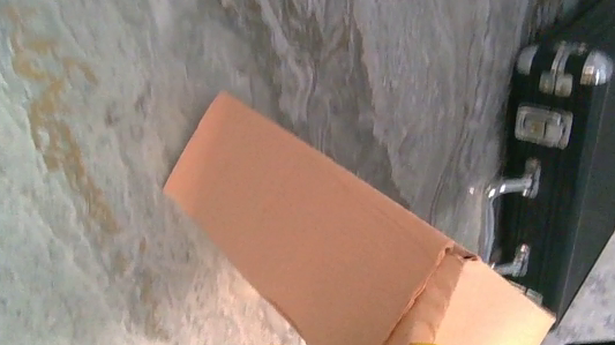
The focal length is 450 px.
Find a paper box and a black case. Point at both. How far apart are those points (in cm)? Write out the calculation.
Paper box: at (368, 282), depth ≈ 10.3 cm
Black case: at (585, 80), depth ≈ 30.4 cm
Offset across the image ≈ 18.8 cm
Depth offset = 30.4 − 10.3 = 20.1 cm
Straight-line distance = √(offset across the image² + depth offset²) = √(18.8² + 20.1²) = 27.5 cm
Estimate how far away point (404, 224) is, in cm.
10.4
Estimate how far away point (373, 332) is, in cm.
9.8
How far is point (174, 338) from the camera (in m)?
0.18
